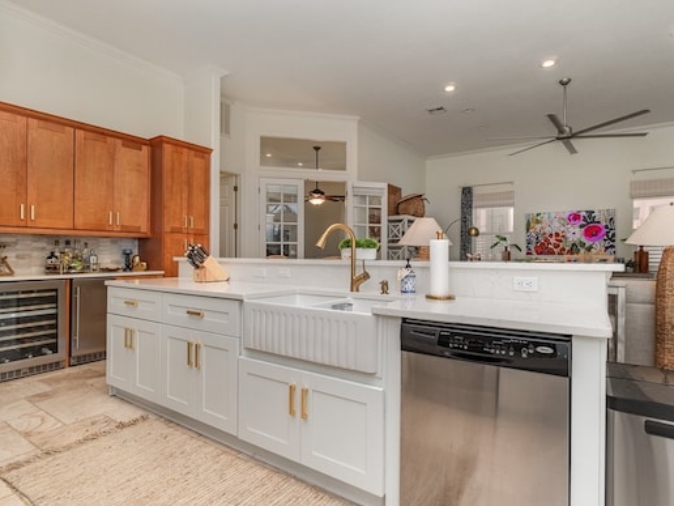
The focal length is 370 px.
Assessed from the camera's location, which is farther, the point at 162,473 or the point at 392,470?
the point at 162,473

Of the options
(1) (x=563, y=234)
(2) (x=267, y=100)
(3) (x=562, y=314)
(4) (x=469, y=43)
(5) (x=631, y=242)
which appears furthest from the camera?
(1) (x=563, y=234)

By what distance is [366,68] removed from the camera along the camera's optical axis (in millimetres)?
4363

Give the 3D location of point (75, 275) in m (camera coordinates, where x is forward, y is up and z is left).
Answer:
(3.80, -0.21, 2.51)

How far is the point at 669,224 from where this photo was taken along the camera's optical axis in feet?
7.99

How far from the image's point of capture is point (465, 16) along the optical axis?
328 cm

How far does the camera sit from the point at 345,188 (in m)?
6.07

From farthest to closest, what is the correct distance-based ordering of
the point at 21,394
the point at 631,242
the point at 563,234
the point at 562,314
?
the point at 563,234 → the point at 21,394 → the point at 631,242 → the point at 562,314

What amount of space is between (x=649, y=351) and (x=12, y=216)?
5.67 meters

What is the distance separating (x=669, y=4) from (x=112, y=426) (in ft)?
17.5

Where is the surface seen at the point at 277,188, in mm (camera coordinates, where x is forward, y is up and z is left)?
(5803, 988, 890)

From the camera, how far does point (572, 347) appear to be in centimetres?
115

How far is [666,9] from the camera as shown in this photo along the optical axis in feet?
9.80

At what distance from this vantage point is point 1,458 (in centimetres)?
216

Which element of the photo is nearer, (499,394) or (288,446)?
(499,394)

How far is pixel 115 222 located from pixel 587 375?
439 cm

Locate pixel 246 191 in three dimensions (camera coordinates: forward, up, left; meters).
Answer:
(5.66, 0.92, 1.33)

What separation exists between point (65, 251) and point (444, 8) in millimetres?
4408

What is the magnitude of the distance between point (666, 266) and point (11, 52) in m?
6.03

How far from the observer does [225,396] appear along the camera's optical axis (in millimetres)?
2124

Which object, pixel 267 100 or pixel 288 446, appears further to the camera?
pixel 267 100

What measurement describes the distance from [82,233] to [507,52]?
15.6 ft

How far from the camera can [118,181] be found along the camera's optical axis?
13.6 ft
